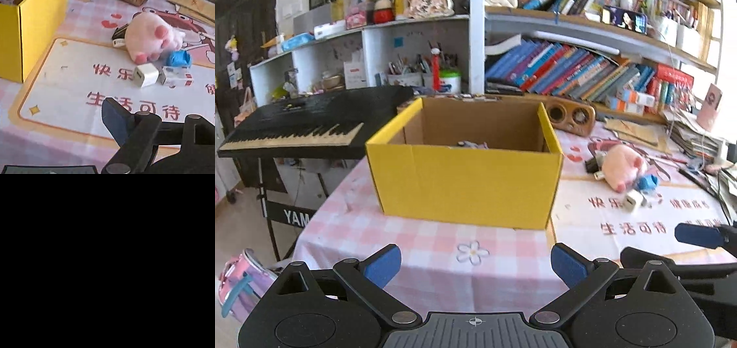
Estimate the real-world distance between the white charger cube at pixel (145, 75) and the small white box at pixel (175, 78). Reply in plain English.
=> Just about 0.058 m.
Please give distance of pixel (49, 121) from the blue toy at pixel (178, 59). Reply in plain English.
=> Best guess: 0.226 m.
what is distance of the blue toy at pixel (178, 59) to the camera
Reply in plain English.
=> Depth: 0.370 m.
